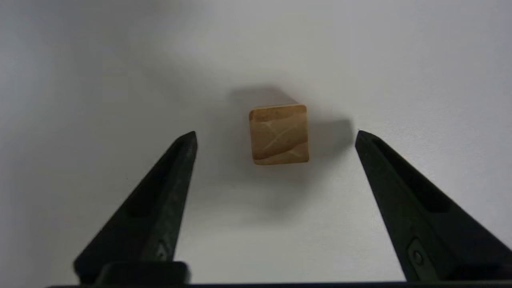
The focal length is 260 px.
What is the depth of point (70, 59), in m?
0.14
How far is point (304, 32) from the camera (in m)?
0.13
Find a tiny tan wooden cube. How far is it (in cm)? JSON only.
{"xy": [279, 134], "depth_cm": 11.2}
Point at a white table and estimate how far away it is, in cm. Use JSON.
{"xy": [99, 80], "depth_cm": 14.0}
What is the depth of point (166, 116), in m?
0.14
